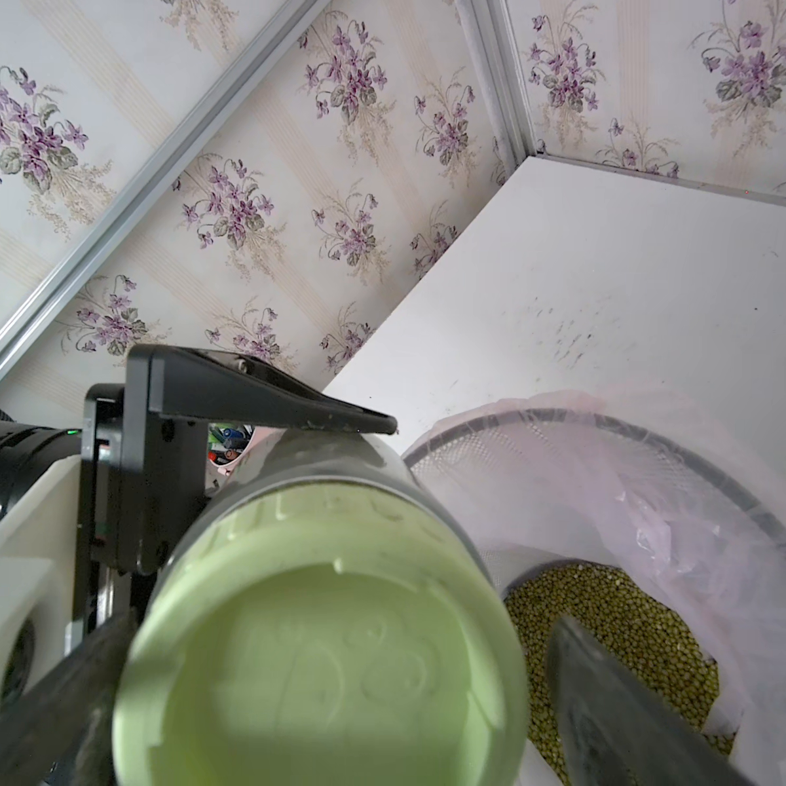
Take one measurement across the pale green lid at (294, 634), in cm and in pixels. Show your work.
Actual span ~ 6.6 cm
Edge pixels: (138, 634), (515, 634)
Apparent span = 515 - 138 = 377 px
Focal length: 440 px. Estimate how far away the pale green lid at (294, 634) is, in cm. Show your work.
Distance = focal length * actual span / apparent span = 440 * 6.6 / 377 = 7.7 cm
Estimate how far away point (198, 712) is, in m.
0.083
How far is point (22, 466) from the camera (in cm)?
17.0
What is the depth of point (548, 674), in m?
0.099
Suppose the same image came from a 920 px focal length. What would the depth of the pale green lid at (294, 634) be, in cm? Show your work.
Distance = focal length * actual span / apparent span = 920 * 6.6 / 377 = 16.1 cm
